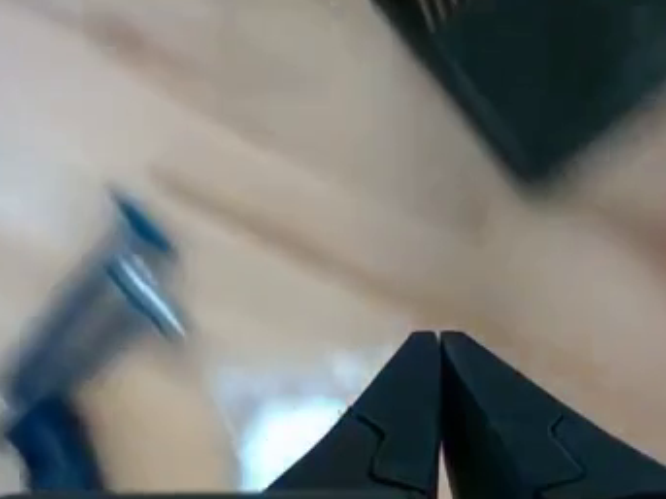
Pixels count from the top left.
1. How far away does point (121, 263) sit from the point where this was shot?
0.318 meters
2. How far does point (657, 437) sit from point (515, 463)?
0.232 meters
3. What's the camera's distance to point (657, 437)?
0.259 meters
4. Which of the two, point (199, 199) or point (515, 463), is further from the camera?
Point (199, 199)
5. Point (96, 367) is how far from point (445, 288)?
0.174 meters
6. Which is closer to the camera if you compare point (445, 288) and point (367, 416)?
Point (367, 416)
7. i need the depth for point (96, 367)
0.318 meters
